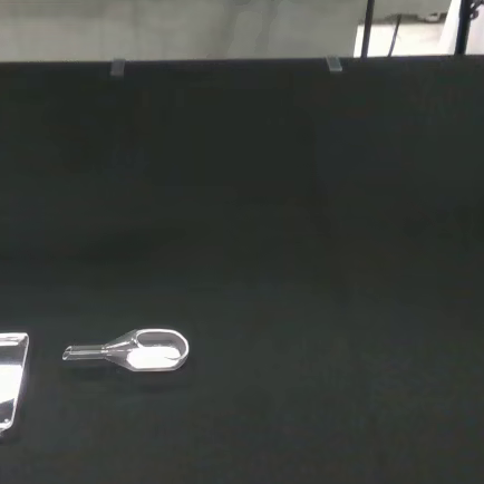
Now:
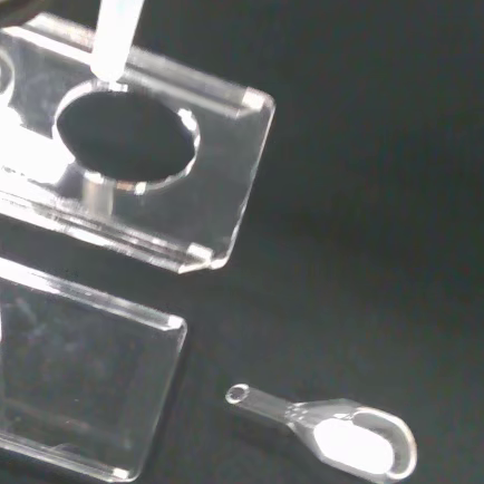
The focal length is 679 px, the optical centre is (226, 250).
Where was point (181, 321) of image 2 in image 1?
[24, 335]
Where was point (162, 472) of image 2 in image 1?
[31, 414]
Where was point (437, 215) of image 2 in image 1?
[188, 211]
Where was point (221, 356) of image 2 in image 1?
[56, 340]
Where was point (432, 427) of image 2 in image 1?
[204, 330]
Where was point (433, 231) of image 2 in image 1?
[187, 222]
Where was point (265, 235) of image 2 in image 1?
[72, 264]
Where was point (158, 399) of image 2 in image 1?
[19, 377]
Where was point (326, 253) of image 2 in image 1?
[115, 259]
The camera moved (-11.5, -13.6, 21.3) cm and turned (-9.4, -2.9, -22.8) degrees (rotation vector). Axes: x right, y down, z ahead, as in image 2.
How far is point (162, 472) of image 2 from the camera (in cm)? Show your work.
Match in image 1: (31, 414)
Lens distortion: small
Corrected for the turn = (31, 414) rotated by (9.4, 2.9, 22.8) degrees = (45, 223)
Shift in y = 223 − 472 = -249 px
Pixels from centre = 223 − 250 = -27 px
Depth = (focal length × move down − pixels from centre × move ahead) / shift = (679 × (-13.6) − (-27) × 21.3) / (-249) = (-9234.4 − (-575.1)) / (-249) = -8659.3 / (-249) = 34.8 cm
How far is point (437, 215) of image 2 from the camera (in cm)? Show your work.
Match in image 1: (188, 211)
Lens distortion: small
Corrected for the turn = (188, 211) rotated by (9.4, 2.9, 22.8) degrees = (262, 95)
Shift in x = 262 − 437 = -175 px
Pixels from centre = 262 − 226 = 36 px
Depth = (focal length × move right − pixels from centre × move ahead) / shift = (679 × (-11.5) − 36 × 21.3) / (-175) = (-7808.5 − 766.8) / (-175) = -8575.3 / (-175) = 49.0 cm
